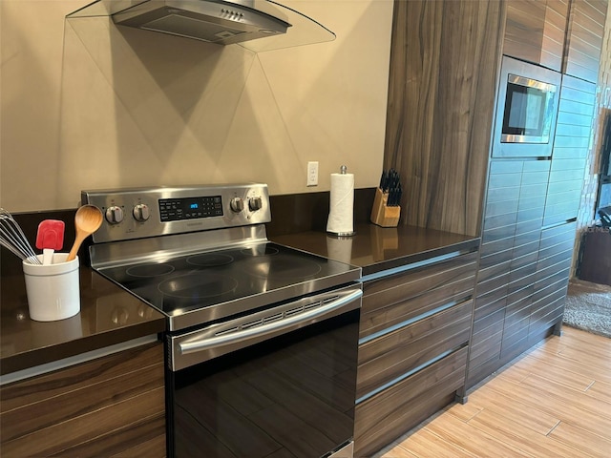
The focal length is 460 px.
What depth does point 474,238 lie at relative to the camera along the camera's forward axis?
2.10m

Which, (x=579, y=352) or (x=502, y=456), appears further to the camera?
(x=579, y=352)

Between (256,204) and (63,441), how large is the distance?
106cm

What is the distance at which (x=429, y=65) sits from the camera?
226 cm

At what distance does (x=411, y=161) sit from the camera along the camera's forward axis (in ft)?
7.77

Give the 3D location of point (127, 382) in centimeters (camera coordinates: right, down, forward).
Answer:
(-39, 34, 102)

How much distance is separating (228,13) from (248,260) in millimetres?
780

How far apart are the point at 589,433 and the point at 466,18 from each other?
1.98 metres

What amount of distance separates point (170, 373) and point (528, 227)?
6.99 ft

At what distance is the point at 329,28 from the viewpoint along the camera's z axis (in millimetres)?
2096

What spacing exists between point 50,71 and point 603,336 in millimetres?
3591

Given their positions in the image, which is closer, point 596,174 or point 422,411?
point 422,411

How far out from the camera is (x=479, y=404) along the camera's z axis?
7.63ft

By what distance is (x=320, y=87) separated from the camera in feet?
6.97

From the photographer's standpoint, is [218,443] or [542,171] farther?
[542,171]

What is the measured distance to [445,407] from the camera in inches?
89.5

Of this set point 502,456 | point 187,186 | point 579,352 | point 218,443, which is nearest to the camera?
point 218,443

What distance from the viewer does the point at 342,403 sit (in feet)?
5.22

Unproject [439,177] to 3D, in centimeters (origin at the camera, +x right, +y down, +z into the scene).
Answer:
(66, -25, 226)

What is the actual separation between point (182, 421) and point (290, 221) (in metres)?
1.08

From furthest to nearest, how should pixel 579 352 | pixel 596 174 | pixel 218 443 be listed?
pixel 596 174 → pixel 579 352 → pixel 218 443

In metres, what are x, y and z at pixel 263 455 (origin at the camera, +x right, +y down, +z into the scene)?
(-0.12, 0.65, 1.33)

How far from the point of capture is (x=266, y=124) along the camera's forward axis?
195 cm
